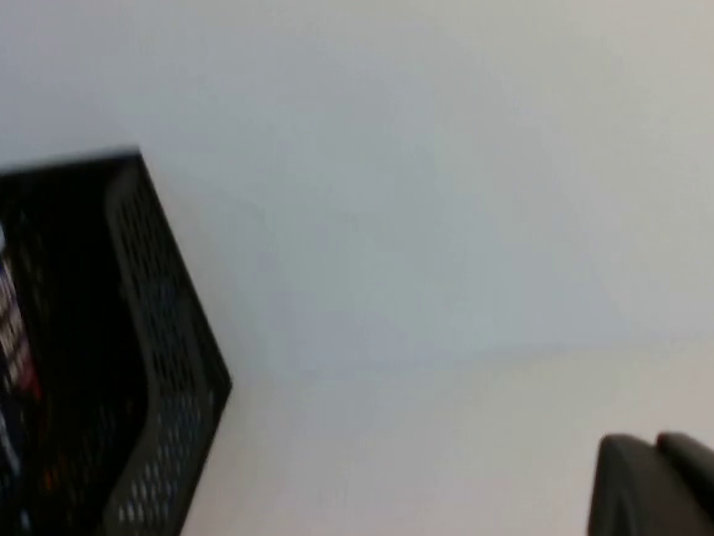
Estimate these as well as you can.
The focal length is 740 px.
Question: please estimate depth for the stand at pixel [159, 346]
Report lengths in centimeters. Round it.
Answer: About 59cm.

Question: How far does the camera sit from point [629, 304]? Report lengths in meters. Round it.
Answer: The depth is 0.65m.

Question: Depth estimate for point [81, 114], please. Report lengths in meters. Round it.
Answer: The depth is 0.60m.

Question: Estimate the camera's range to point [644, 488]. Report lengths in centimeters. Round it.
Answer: 10cm, roughly.

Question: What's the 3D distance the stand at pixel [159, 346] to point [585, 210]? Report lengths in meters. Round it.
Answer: Around 0.36m, point to point.

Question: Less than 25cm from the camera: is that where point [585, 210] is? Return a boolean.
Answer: False

